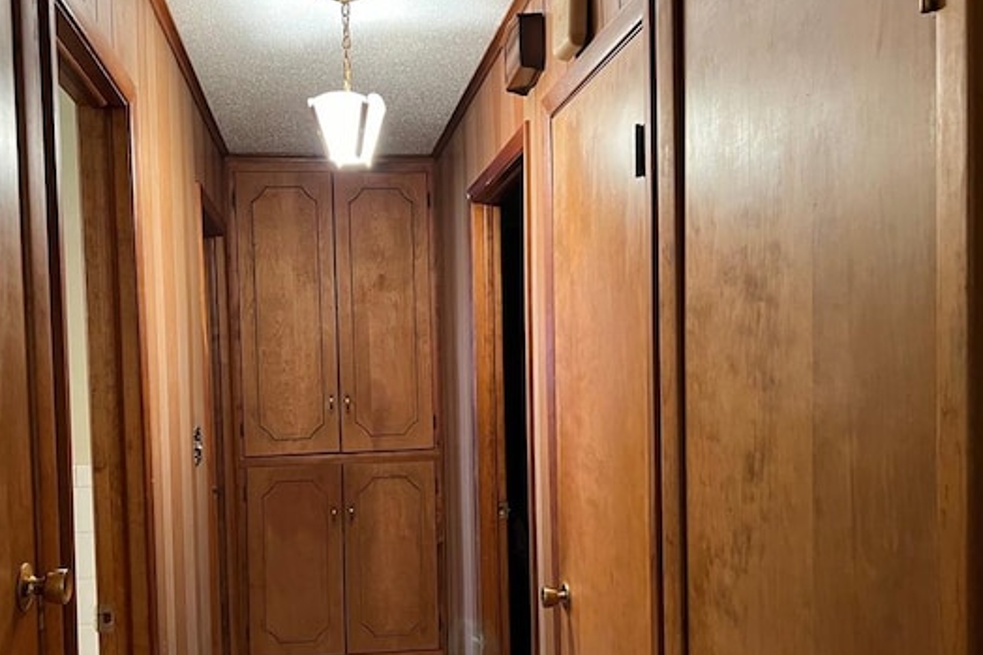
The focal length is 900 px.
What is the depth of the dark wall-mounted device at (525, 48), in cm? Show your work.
Edge pixels: (525, 12), (525, 95)
Physical size ≈ 18.8 cm
Apparent size = 95 - 12 = 83 px
Distance from the camera = focal length * physical size / apparent size = 900 * 18.8 / 83 = 203.9 cm
